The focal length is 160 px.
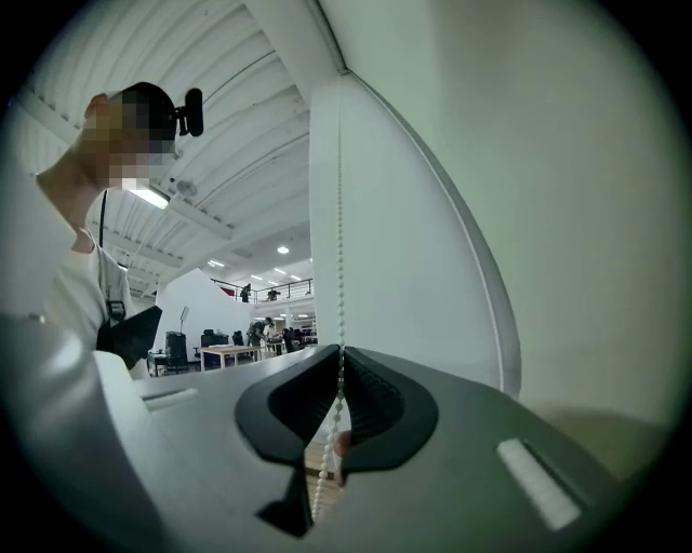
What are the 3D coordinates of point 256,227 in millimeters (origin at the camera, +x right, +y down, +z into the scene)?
(-1124, -543, 1874)

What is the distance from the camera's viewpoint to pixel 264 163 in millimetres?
1268

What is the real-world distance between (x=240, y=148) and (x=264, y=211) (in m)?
0.846

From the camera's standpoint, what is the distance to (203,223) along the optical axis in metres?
1.617

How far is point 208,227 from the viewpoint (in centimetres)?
168.3

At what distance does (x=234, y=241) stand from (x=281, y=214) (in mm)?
818

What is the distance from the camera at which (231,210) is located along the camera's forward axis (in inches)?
67.20

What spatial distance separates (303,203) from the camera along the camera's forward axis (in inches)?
69.07

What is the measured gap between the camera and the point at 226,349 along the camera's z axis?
7.734ft

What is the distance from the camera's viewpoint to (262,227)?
1850 mm

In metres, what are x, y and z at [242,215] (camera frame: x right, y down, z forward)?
(-1.324, -0.705, 1.834)

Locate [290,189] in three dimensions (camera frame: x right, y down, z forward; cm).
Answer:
(-60.6, -88.0, 162.0)

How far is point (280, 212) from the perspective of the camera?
181.5 centimetres

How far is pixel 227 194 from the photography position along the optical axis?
1487 millimetres
